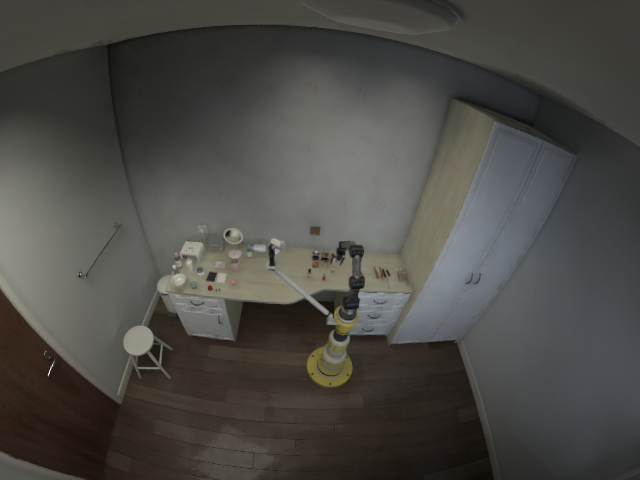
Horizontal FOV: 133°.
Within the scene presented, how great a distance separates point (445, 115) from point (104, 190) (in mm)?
2612

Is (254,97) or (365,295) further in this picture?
(365,295)

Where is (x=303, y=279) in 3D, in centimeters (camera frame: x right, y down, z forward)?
(-13.2, 31.6, 219.5)

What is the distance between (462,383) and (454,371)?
161 millimetres

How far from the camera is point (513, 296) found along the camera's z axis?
6.341 ft

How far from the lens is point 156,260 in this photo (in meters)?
2.560

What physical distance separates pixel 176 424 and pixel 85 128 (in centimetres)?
236.8

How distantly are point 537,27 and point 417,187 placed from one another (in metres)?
1.907

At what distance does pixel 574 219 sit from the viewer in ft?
4.370

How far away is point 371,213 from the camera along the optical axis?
2.268 metres

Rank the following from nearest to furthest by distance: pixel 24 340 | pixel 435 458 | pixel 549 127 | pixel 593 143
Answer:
pixel 24 340 < pixel 593 143 < pixel 549 127 < pixel 435 458

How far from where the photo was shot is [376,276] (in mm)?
2291

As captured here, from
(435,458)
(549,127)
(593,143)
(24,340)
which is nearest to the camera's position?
(24,340)

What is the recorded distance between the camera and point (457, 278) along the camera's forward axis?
1.969m

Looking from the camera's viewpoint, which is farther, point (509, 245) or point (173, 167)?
point (173, 167)

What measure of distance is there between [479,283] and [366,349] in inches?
49.34

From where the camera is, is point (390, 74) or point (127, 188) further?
point (127, 188)

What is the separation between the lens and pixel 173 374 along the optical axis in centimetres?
207.8

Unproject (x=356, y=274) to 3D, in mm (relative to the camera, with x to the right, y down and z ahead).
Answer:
(213, 201, 1594)

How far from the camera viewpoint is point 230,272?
215.5 centimetres

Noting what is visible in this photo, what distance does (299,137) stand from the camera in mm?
1840

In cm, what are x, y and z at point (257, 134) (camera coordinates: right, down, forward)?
(-43.8, -73.9, 181.1)

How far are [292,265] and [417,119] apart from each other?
4.966 ft
